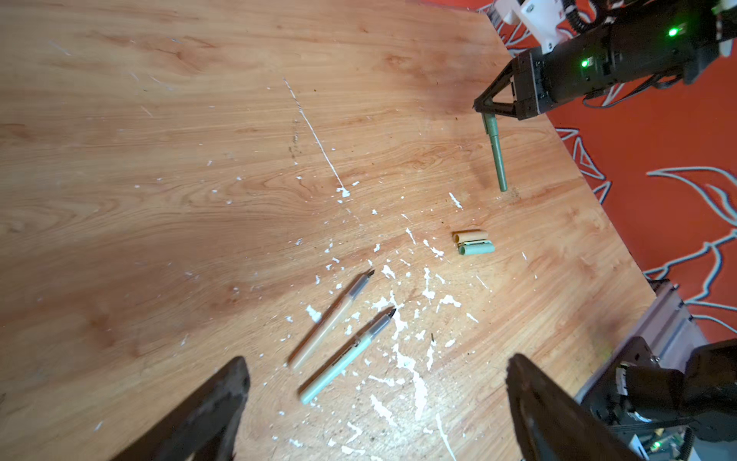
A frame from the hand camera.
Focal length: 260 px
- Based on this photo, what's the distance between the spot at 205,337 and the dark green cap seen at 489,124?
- About 16.7 inches.
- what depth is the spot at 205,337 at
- 9.0 inches.
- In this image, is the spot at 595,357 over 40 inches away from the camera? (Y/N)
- N
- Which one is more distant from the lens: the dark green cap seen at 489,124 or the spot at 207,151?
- The dark green cap seen at 489,124, I'd say.
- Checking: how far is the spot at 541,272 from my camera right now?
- Maybe 16.3 inches.
